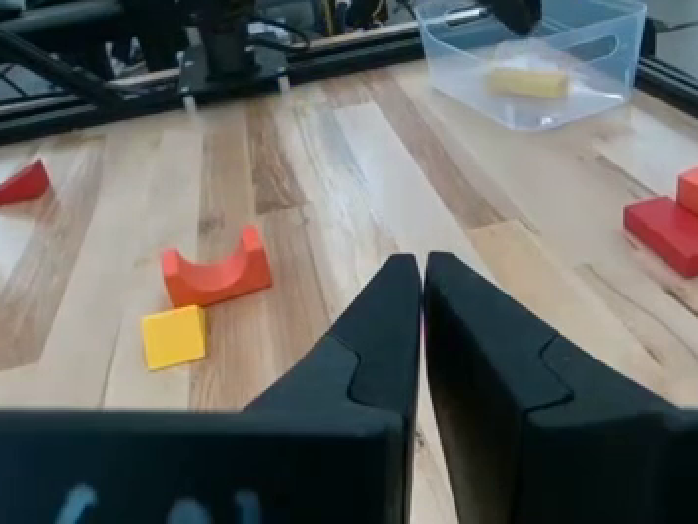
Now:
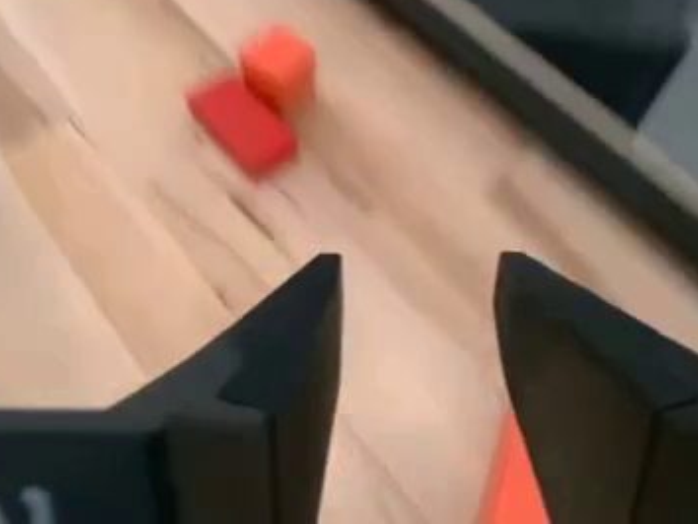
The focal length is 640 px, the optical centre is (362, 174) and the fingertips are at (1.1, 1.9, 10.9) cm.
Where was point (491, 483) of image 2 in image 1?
out of view
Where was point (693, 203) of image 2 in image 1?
out of view
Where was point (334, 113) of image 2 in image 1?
out of view
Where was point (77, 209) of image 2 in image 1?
[520, 269]
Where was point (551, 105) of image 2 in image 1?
out of view
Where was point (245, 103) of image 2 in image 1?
[679, 216]
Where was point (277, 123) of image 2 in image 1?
out of view
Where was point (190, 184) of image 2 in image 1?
[620, 269]
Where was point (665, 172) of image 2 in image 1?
out of view
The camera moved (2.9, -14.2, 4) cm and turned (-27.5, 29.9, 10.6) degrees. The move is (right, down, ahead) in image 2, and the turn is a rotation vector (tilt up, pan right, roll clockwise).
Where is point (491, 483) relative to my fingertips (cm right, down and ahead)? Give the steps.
Same point in image 1: out of view, so can't triangulate
Estimated depth ≈ 25.6 cm
Right of the camera = (x − centre x) × depth / focal length = (491 − 362) × 25.6 / 640 = 5.2 cm
Down from the camera = (y − centre y) × depth / focal length = (483 − 174) × 25.6 / 640 = 12.4 cm
Offset = (right, down, depth) − fingertips = (5.2, 12.4, 25.6) − (1.1, 1.9, 10.9) = (4.1, 10.5, 14.7) cm
Is that point where the fingertips would close? no
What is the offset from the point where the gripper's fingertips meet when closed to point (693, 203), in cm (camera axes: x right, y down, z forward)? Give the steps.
Same point in image 1: out of view, so can't triangulate
Estimated depth ≈ 31.7 cm
Right of the camera = (x − centre x) × depth / focal length = (693 − 362) × 31.7 / 640 = 16.4 cm
Down from the camera = (y − centre y) × depth / focal length = (203 − 174) × 31.7 / 640 = 1.4 cm
Offset = (right, down, depth) − fingertips = (16.4, 1.4, 31.7) − (1.1, 1.9, 10.9) = (15.3, -0.5, 20.8) cm
Is that point where the fingertips would close? no
